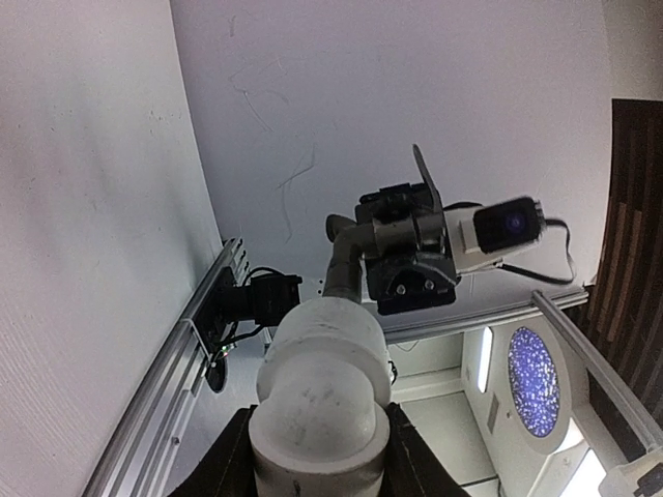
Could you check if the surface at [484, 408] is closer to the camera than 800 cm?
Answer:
yes
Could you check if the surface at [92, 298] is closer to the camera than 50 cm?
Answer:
yes
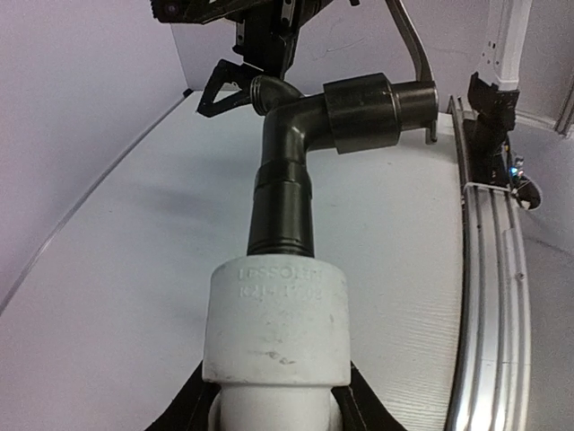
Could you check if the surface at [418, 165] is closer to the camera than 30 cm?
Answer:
no
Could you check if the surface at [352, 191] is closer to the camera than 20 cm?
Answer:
no
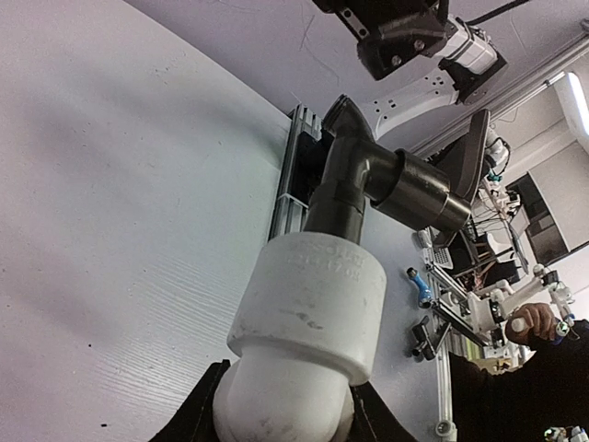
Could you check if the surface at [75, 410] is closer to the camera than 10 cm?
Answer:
no
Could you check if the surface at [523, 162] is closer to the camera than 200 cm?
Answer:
no
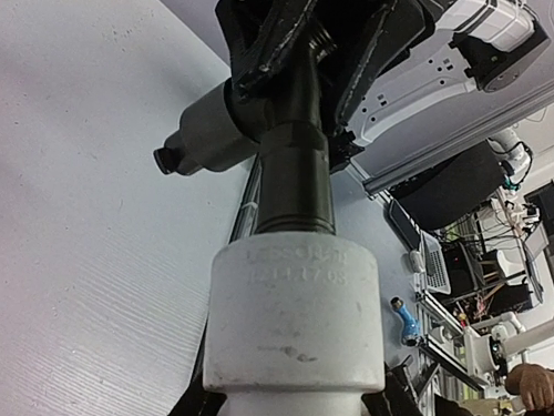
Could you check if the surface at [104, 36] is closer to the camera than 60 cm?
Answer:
yes
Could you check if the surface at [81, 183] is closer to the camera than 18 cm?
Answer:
no
